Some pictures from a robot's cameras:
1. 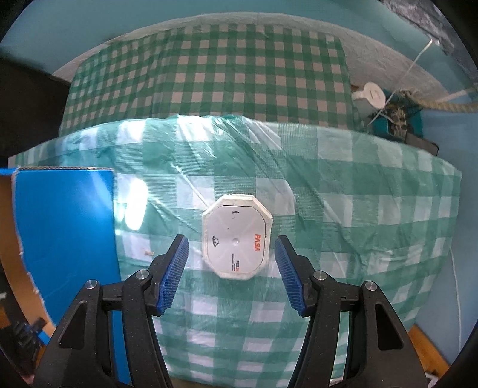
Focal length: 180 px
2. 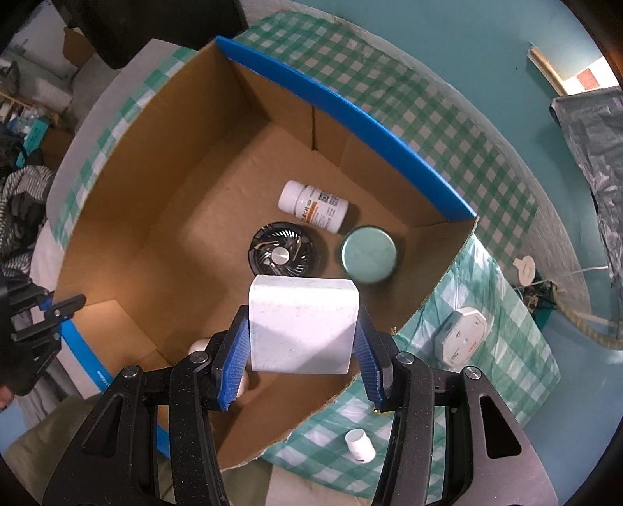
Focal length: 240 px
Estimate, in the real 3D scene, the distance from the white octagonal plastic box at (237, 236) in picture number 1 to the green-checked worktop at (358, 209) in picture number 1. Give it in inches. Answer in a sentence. Going straight from the white octagonal plastic box at (237, 236) in picture number 1 to the green-checked worktop at (358, 209) in picture number 1 covers 4.5 inches.
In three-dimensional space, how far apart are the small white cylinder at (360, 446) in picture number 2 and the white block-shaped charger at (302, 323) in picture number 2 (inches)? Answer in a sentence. The 3D distance between the small white cylinder at (360, 446) in picture number 2 and the white block-shaped charger at (302, 323) in picture number 2 comes to 9.1 inches.
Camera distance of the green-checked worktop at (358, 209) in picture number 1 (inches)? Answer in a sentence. The green-checked worktop at (358, 209) in picture number 1 is at a depth of 5.5 inches.
